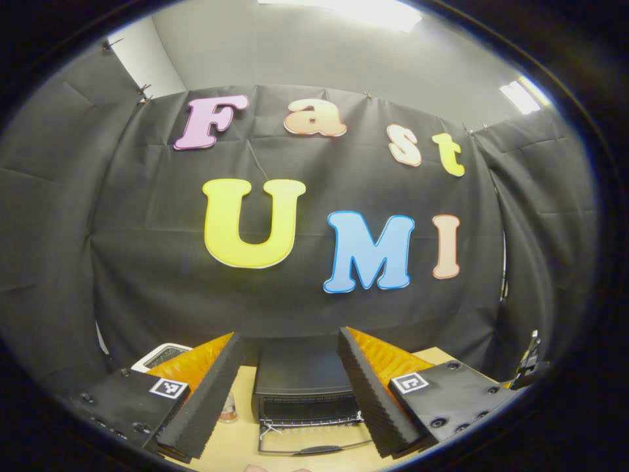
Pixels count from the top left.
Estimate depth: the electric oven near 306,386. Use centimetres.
34.0 centimetres from the camera.
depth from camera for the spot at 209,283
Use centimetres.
Around 60.9 centimetres.
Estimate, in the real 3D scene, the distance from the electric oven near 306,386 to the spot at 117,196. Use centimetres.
Around 94.8 centimetres.
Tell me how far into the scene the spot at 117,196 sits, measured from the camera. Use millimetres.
That's 528 millimetres.
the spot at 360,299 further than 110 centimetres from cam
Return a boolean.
False
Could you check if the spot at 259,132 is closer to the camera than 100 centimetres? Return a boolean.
True
